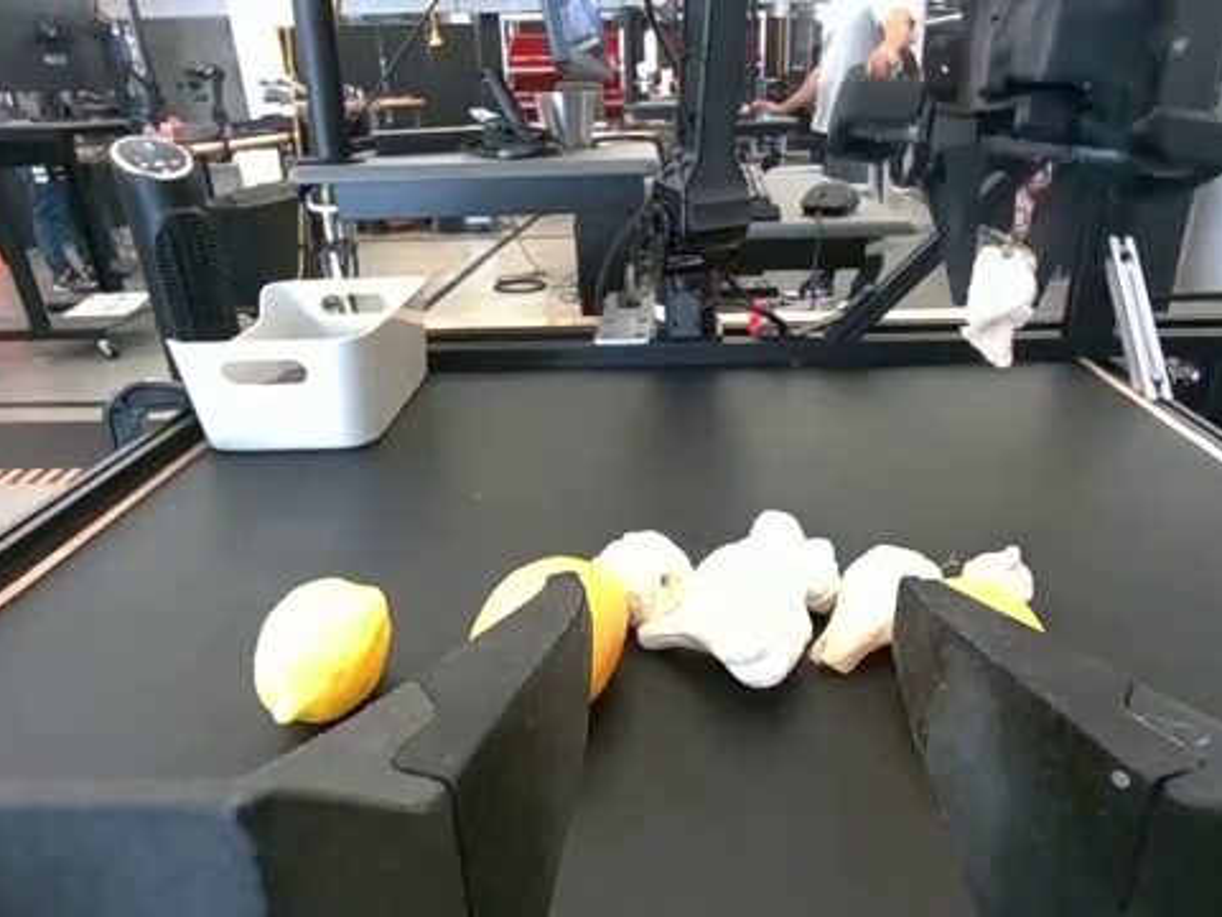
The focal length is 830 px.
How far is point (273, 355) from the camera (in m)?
0.576
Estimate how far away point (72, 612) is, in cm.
41.5
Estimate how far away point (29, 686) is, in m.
0.363
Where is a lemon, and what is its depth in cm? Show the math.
Pixel: (327, 625)
Opposite edges: (255, 650), (388, 650)
Size in pixels = 388 - 255 = 133 px
Actual size ≈ 5.0 cm
Distance from the camera = focal length × actual size / size in pixels = 830 × 5.0 / 133 = 31.2 cm
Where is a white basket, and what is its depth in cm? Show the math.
Pixel: (299, 385)
Opposite edges: (180, 369), (424, 361)
Size in pixels = √((424 - 180)² + (369 - 361)²) = 244 px
Actual size ≈ 18.1 cm
Distance from the camera = focal length × actual size / size in pixels = 830 × 18.1 / 244 = 61.6 cm
